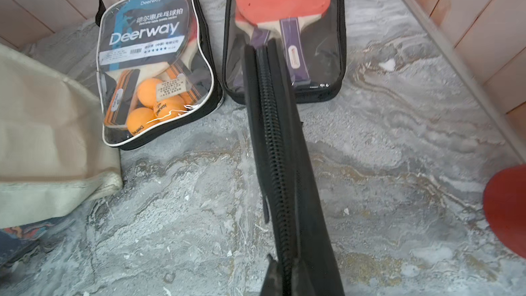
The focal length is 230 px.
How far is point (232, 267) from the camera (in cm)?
25.5
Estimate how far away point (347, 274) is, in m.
0.240
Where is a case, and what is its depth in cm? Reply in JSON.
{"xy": [159, 88], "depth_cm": 30.7}
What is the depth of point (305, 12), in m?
0.332
